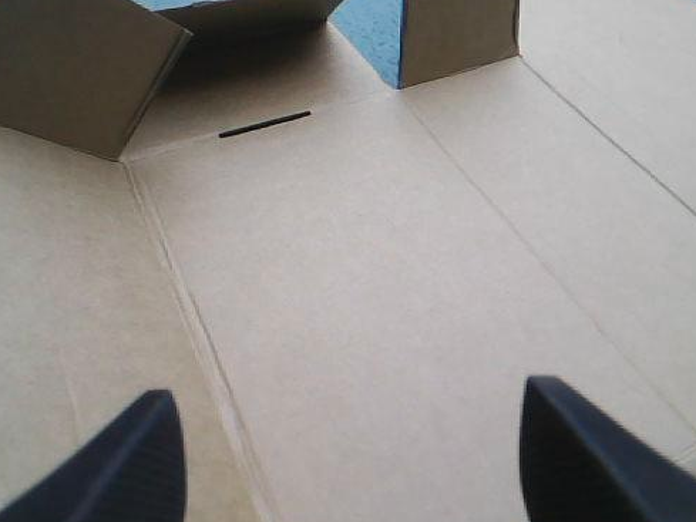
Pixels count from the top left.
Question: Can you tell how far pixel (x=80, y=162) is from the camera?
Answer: 38.5 centimeters.

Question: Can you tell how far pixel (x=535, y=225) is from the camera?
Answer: 38.2 centimeters.

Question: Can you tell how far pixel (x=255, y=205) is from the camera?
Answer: 38.8 centimeters.

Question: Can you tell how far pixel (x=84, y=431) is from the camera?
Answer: 24.6 centimeters.

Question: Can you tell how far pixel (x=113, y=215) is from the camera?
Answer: 37.2 centimeters.

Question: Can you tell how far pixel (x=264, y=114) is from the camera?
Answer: 44.6 centimeters.

